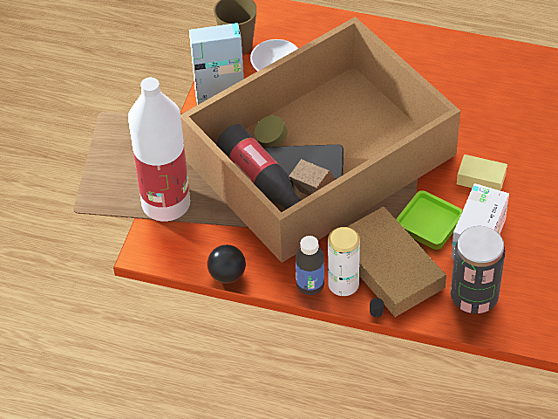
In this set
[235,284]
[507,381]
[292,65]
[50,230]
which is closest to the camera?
[235,284]

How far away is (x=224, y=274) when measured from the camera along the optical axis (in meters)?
2.64

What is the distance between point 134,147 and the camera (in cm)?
264.3

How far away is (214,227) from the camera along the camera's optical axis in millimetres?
2761

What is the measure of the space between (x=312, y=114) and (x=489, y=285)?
0.54m

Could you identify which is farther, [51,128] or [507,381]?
[51,128]

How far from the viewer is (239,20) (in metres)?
3.03

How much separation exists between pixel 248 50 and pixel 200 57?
22.0 centimetres

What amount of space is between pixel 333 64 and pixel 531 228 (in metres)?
0.50

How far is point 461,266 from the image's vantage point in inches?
100.15

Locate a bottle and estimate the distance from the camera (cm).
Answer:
(257, 165), 275.3 cm

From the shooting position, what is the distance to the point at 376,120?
9.510 feet

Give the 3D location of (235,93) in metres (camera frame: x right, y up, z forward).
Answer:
(-0.078, 0.209, 2.806)

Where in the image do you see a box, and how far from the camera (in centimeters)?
(310, 177), 272.4 centimeters

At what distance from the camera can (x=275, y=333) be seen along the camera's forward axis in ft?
12.18

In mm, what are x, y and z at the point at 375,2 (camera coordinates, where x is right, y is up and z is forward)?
(273, 587, 4398)

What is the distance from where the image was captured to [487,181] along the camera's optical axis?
2772mm

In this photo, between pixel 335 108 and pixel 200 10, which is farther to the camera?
pixel 200 10

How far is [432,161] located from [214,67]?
435mm
